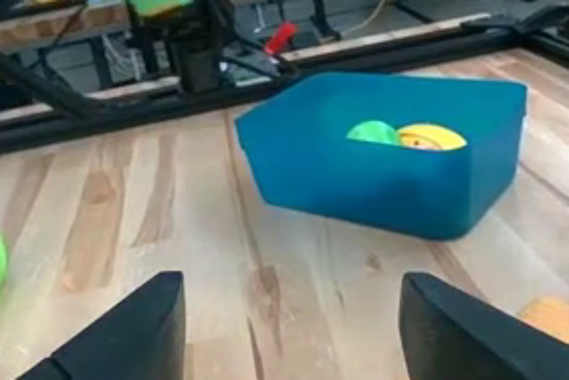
Would someone who claims the blue container located at x=408, y=191 lies right of the image centre be mistaken? No.
If we cropped this photo down to only its right half, would the part of the blue container located at x=408, y=191 still be in it? Yes.
